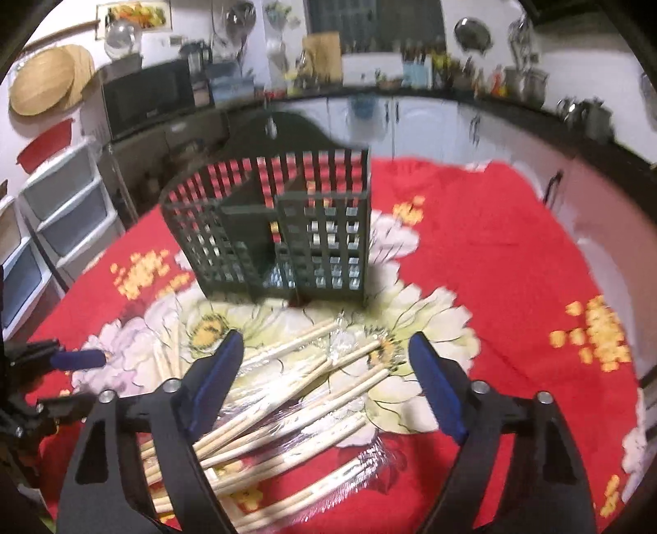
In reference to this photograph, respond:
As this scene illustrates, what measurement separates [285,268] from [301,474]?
6.30 inches

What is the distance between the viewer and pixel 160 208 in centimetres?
18.1

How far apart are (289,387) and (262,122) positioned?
0.22 m

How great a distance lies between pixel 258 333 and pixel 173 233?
0.12 m

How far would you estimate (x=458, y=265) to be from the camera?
0.770 feet

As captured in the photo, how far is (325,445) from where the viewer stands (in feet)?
0.42

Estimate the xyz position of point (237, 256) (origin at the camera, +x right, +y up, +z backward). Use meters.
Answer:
(-0.077, 0.011, -0.209)

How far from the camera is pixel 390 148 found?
4.814 ft

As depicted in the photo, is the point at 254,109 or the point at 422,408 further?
the point at 254,109

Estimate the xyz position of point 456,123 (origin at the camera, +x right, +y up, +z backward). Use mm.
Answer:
(793, 889, -1196)

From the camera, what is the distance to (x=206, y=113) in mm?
1016

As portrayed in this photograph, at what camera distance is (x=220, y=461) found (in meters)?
0.12

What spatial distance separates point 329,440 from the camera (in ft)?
0.43

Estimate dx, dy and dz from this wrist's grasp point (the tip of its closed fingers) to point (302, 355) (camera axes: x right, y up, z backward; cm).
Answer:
(-1.9, -2.9, -5.6)

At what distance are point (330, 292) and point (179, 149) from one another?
1.25m

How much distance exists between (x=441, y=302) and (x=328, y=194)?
13.5 cm

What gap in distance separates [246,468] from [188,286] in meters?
0.21

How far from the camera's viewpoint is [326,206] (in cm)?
16.5

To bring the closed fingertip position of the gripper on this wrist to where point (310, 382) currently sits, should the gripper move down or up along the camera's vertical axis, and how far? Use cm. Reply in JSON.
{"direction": "down", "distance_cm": 4.5}

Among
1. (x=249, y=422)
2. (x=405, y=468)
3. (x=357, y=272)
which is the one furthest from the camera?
(x=357, y=272)

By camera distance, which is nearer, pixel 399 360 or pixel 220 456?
pixel 220 456

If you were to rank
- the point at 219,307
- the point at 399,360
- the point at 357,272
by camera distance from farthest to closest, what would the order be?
the point at 219,307 → the point at 357,272 → the point at 399,360

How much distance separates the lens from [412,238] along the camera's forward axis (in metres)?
0.28

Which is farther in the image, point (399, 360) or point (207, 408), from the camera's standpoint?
point (399, 360)

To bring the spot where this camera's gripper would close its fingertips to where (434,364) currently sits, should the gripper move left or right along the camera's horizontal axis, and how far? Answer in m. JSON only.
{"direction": "right", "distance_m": 0.040}

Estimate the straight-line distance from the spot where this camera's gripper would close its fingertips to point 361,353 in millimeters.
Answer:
64

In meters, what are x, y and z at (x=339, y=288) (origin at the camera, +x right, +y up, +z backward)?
(0.011, -0.016, -0.214)
